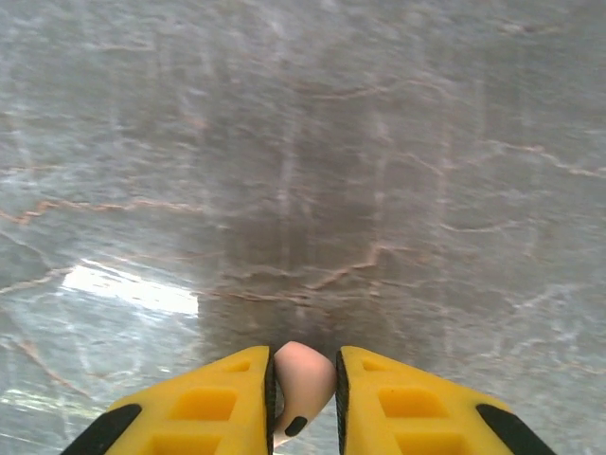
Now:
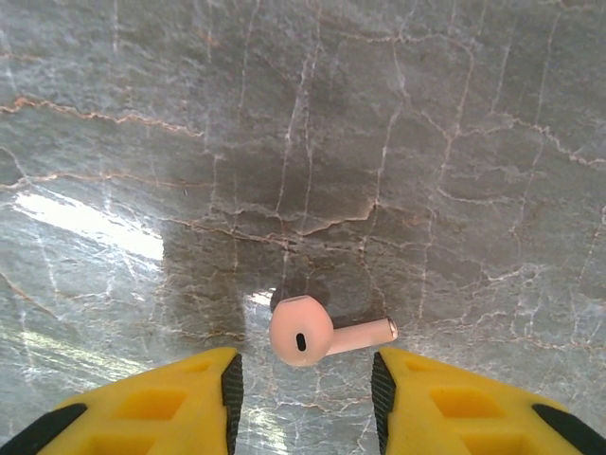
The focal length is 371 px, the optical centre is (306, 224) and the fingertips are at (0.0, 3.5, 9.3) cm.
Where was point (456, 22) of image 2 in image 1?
[423, 66]
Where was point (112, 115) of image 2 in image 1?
[121, 203]
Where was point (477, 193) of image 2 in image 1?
[482, 222]
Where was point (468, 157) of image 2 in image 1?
[464, 188]
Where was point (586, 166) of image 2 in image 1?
[591, 177]
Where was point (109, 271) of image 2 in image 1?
[135, 348]
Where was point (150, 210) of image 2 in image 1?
[165, 285]
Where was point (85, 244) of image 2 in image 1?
[111, 324]
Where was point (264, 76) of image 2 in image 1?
[252, 146]
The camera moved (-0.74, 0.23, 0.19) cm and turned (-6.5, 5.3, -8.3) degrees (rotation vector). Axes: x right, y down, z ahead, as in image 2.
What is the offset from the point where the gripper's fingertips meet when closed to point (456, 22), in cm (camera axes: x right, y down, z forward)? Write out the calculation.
In image 1: (423, 66)
Lens distortion: small
Without the rotation = (423, 66) rotated by (6.5, -5.3, 8.3) degrees = (416, 36)
Parallax in x = 416 − 456 = -40 px
Pixels from centre = 416 − 306 = 110 px
Depth = (focal length × move right − pixels from centre × move ahead) ÷ parallax = (371 × (-0.74) − 110 × 0.19) ÷ (-40) = (-274.54 − 20.9) ÷ (-40) = -295.44 ÷ (-40) = 7.4 cm
Right of the camera = (x − centre x) × depth ÷ focal length = (456 − 306) × 7.4 ÷ 371 = 3.0 cm
Down from the camera = (y − centre y) × depth ÷ focal length = (22 − 224) × 7.4 ÷ 371 = -4.0 cm
From the fingertips = (right, down, depth) − fingertips = (3.0, -4.0, 7.4) − (0.0, 3.5, 9.3) = (3.0, -7.5, -1.9) cm
Would the fingertips close on that exact spot? no
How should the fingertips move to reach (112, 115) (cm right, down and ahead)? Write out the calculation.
In image 1: (121, 203)
Lens distortion: small
Without the rotation = (121, 203) rotated by (6.5, -5.3, 8.3) degrees = (81, 127)
Parallax in x = 81 − 112 = -31 px
Pixels from centre = 81 − 306 = -225 px
Depth = (focal length × move right − pixels from centre × move ahead) ÷ parallax = (371 × (-0.74) − (-225) × 0.19) ÷ (-31) = (-274.54 − (-42.75)) ÷ (-31) = -231.79 ÷ (-31) = 7.5 cm
Right of the camera = (x − centre x) × depth ÷ focal length = (112 − 306) × 7.5 ÷ 371 = -3.9 cm
Down from the camera = (y − centre y) × depth ÷ focal length = (115 − 224) × 7.5 ÷ 371 = -2.2 cm
From the fingertips = (right, down, depth) − fingertips = (-3.9, -2.2, 7.5) − (0.0, 3.5, 9.3) = (-3.9, -5.7, -1.8) cm
Would the fingertips close on that exact spot? no
